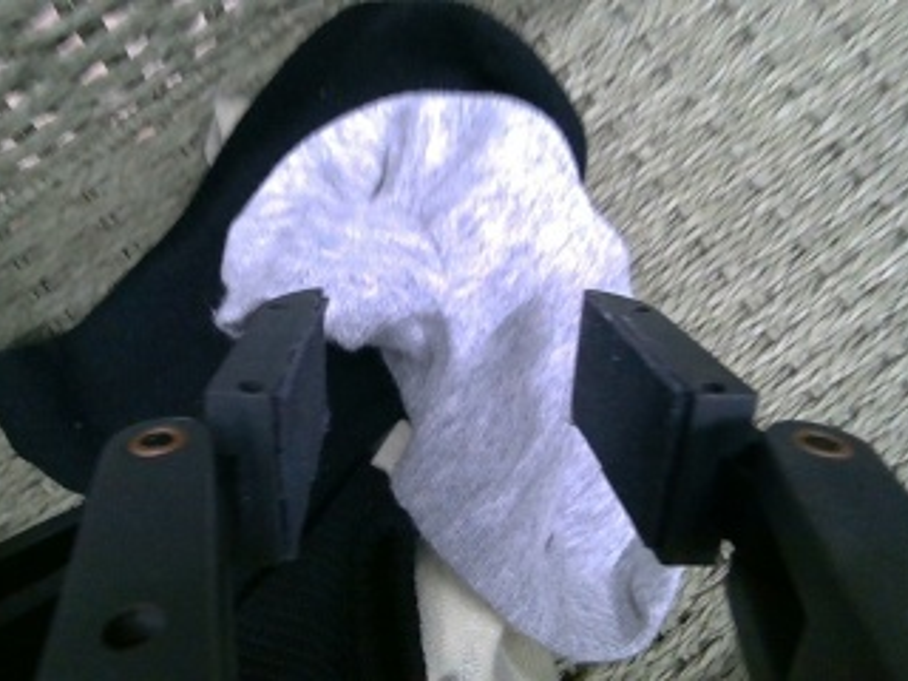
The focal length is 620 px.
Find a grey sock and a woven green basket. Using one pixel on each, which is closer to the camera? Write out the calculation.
Grey sock: pixel (421, 214), depth ≈ 11.9 cm
Woven green basket: pixel (801, 123), depth ≈ 17.7 cm
Comparison: 11.9 < 17.7
Closer to the camera: grey sock
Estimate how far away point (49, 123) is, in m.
0.152
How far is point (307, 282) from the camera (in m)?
0.114
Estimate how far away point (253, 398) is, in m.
0.074
